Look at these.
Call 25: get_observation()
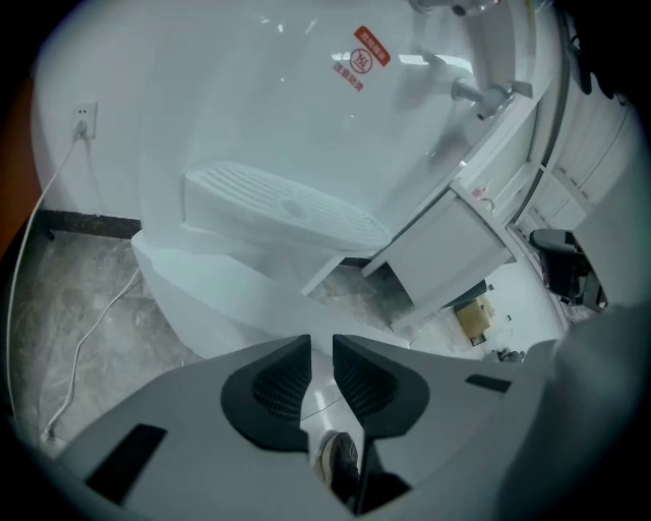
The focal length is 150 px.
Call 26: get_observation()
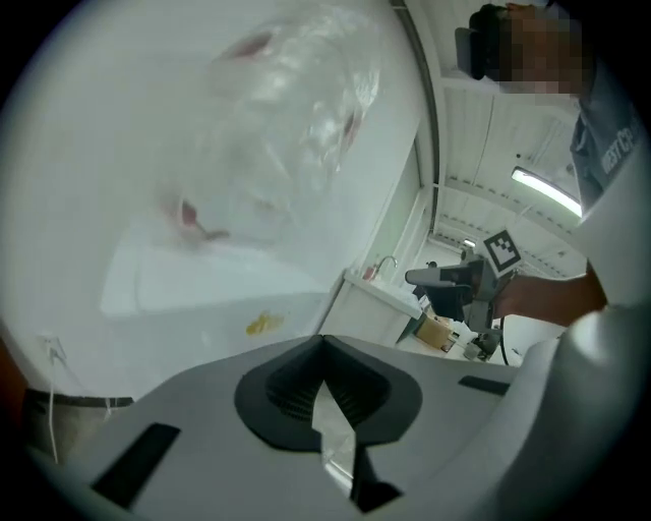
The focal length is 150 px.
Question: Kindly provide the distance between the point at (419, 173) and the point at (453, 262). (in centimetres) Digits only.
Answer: 329.6

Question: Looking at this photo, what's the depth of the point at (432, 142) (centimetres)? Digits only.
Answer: 143.1

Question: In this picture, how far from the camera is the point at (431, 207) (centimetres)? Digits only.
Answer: 278.7

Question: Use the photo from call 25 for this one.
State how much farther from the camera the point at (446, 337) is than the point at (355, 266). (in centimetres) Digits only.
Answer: 21.7

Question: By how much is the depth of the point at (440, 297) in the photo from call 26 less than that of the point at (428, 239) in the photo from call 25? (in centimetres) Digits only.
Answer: 52.1

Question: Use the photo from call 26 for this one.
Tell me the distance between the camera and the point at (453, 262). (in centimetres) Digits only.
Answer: 376.5

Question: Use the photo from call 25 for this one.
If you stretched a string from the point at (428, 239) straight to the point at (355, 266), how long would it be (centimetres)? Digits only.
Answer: 48.5

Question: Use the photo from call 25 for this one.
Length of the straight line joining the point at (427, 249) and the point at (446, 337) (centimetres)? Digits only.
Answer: 121.9

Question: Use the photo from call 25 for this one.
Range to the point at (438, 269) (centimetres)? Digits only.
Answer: 69.6

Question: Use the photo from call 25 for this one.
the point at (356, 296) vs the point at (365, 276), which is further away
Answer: point at (365, 276)

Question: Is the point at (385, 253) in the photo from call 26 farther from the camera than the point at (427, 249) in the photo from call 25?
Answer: yes

